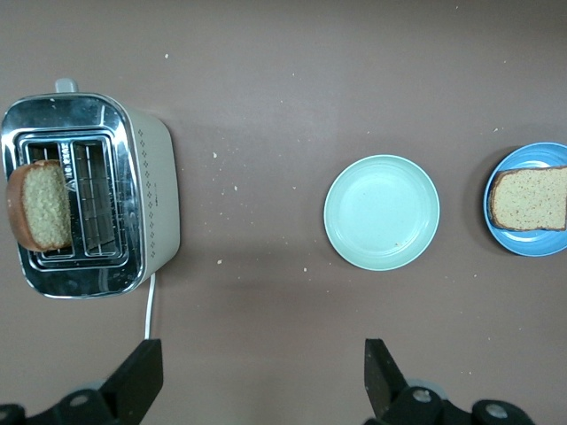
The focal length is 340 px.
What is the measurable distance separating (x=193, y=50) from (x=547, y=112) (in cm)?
61.2

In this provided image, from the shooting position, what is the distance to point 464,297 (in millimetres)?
630

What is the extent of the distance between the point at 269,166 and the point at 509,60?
0.445 meters

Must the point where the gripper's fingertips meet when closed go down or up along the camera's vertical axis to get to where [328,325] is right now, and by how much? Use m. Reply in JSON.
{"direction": "down", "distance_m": 0.138}

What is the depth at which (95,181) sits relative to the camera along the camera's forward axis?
0.431m

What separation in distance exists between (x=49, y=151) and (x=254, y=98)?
0.309 m

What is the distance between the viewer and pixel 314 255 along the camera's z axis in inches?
24.09

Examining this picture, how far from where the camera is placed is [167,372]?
634mm

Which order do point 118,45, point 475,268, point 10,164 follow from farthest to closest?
point 475,268 > point 118,45 > point 10,164

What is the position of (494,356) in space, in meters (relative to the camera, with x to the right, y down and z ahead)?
(0.397, 0.267, 0.648)

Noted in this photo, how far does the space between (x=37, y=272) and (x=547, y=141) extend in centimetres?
80.5

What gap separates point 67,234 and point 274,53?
1.349 feet

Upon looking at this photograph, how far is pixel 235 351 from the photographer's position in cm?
63.2

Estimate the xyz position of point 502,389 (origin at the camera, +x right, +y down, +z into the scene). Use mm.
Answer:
(418, 334, 658)

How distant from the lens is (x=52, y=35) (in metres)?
0.552

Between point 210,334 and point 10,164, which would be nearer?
point 10,164

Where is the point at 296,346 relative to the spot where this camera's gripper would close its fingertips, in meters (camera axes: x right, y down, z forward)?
(0.029, 0.179, 0.470)

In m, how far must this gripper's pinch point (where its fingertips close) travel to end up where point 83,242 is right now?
0.346

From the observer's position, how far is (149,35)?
55.6 centimetres

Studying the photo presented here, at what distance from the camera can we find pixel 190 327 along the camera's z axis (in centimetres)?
62.3

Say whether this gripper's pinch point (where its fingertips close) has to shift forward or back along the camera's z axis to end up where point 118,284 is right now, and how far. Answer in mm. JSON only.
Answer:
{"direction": "forward", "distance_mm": 259}

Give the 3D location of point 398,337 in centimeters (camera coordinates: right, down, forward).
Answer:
(20.9, 22.6, 63.7)

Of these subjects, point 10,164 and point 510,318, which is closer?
point 10,164

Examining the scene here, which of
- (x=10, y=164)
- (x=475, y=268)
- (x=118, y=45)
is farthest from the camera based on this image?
(x=475, y=268)

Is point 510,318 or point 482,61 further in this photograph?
point 510,318

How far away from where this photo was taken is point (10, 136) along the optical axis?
395mm

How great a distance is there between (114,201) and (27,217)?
8.8 cm
